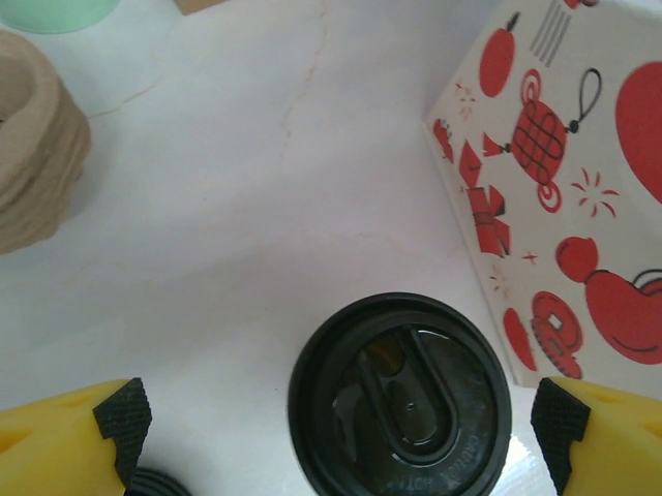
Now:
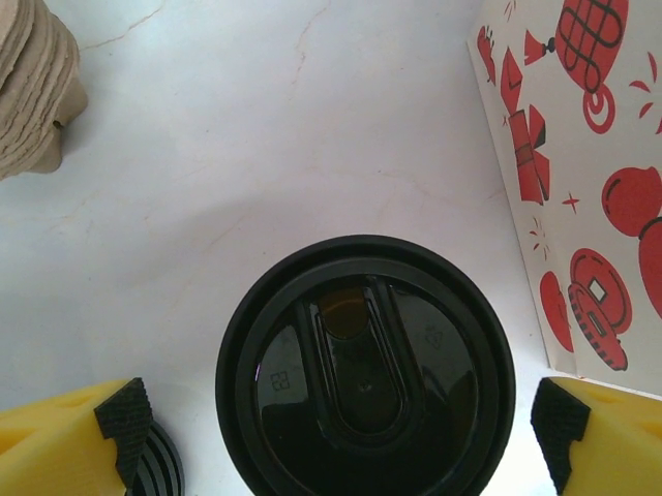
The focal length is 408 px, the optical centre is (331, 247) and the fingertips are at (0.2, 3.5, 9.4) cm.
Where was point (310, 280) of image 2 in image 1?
[371, 334]
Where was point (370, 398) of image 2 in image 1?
[417, 419]
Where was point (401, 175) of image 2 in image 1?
[379, 235]
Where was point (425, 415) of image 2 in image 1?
[460, 429]
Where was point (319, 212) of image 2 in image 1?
[312, 269]
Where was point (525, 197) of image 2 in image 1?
[485, 250]
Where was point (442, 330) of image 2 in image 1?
[464, 364]
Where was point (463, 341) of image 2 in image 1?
[483, 369]
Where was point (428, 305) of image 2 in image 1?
[454, 345]
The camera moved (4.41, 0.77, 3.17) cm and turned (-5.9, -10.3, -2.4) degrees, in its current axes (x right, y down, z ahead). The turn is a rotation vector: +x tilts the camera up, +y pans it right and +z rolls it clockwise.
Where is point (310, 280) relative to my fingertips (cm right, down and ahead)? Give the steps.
Same point in image 1: (371, 334)
Lens distortion: small
Without the rotation = (371, 334) rotated by (5.9, 10.3, 2.4) degrees = (443, 296)
Shift in x = 443 - 310 = 133 px
Pixels from centre = 443 - 331 = 112 px
Depth = (focal length * move right - pixels from centre * move ahead) / shift = (408 * 4.41 - 112 * 3.17) / 133 = (1799.28 - 355.04) / 133 = 1444.24 / 133 = 10.9 cm
Right of the camera = (x - centre x) * depth / focal length = (310 - 331) * 10.9 / 408 = -0.6 cm
Down from the camera = (y - centre y) * depth / focal length = (280 - 247) * 10.9 / 408 = 0.9 cm
From the fingertips = (right, down, depth) - fingertips = (-0.6, 0.9, 10.9) - (0.2, 3.5, 9.4) = (-0.8, -2.6, 1.5) cm
If I closed now, would that point be between the fingertips? no
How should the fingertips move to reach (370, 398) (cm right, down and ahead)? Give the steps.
Same point in image 1: (417, 419)
Lens distortion: small
Without the rotation = (417, 419) rotated by (5.9, 10.3, 2.4) degrees = (486, 384)
Shift in x = 486 - 370 = 116 px
Pixels from centre = 486 - 331 = 155 px
Depth = (focal length * move right - pixels from centre * move ahead) / shift = (408 * 4.41 - 155 * 3.17) / 116 = (1799.28 - 491.35) / 116 = 1307.93 / 116 = 11.3 cm
Right of the camera = (x - centre x) * depth / focal length = (370 - 331) * 11.3 / 408 = 1.1 cm
Down from the camera = (y - centre y) * depth / focal length = (398 - 247) * 11.3 / 408 = 4.2 cm
From the fingertips = (right, down, depth) - fingertips = (1.1, 4.2, 11.3) - (0.2, 3.5, 9.4) = (0.9, 0.7, 1.9) cm
If I closed now, would that point be between the fingertips? maybe
